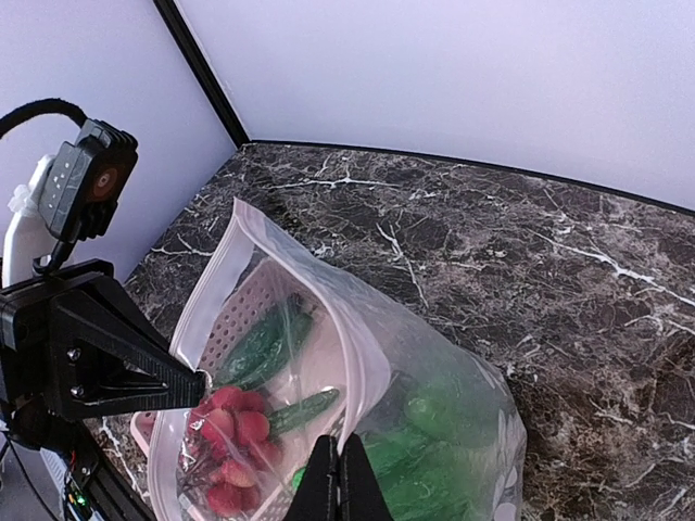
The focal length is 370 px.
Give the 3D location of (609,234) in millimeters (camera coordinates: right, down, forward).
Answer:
(382, -37, 426)

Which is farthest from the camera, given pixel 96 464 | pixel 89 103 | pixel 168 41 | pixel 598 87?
pixel 168 41

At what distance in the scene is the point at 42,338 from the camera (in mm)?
130

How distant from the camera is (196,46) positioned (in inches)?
28.19

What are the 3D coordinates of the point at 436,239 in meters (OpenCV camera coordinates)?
(0.141, -0.031, 0.519)

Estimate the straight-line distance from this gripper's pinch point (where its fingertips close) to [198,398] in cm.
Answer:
8.9

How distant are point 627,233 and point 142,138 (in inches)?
35.87

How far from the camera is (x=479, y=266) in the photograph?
0.468 m

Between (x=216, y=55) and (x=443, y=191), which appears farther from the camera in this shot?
(x=216, y=55)

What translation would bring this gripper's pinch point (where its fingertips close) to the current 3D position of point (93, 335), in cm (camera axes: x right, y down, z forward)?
(-10.8, -1.9, 4.5)

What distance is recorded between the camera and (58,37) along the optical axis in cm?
47.5

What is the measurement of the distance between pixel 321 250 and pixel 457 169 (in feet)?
0.866

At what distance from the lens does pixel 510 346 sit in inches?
15.35

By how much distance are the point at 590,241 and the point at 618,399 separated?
8.75 inches

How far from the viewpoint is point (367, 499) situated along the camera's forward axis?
63mm

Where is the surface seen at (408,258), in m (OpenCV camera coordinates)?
(0.099, -0.003, 0.512)

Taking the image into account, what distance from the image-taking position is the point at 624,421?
0.289m

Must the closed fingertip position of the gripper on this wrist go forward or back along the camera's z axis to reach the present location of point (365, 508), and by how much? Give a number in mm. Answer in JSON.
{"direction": "back", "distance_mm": 33}

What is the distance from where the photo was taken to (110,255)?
696 millimetres

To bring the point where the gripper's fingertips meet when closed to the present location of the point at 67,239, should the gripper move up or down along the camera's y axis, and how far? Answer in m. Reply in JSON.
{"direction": "up", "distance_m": 0.062}

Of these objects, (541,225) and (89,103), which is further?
(89,103)

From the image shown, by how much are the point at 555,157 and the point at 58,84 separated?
35.22 inches

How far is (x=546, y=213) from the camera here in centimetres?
48.2

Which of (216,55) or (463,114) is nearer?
(463,114)

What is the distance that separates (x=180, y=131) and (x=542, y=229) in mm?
771

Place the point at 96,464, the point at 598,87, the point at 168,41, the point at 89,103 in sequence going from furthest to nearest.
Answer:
the point at 168,41, the point at 89,103, the point at 96,464, the point at 598,87

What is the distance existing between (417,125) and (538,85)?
23.2cm
